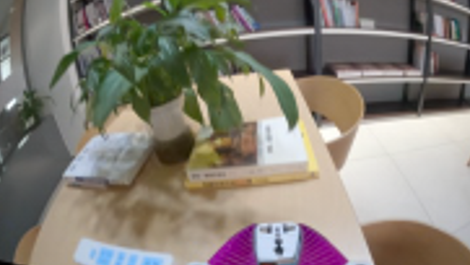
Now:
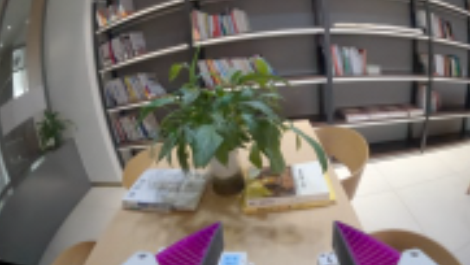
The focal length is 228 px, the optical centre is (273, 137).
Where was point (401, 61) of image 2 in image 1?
[397, 17]
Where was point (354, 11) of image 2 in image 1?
out of view
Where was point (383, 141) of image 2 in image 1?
[376, 101]
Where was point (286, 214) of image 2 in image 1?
[244, 192]
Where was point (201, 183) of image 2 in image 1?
[142, 149]
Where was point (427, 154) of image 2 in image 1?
[424, 118]
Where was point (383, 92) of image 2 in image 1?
[377, 48]
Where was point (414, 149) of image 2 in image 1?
[410, 112]
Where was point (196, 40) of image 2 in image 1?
out of view
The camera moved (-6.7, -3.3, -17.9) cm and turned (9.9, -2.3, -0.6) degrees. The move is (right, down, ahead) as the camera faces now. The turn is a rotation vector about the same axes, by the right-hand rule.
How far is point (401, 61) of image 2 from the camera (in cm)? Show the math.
In image 1: (397, 17)
Lens distortion: too large to triangulate
Estimated depth: about 202.7 cm
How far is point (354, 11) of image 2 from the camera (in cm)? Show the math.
In image 1: out of view, so can't triangulate
Estimated depth: about 182.1 cm
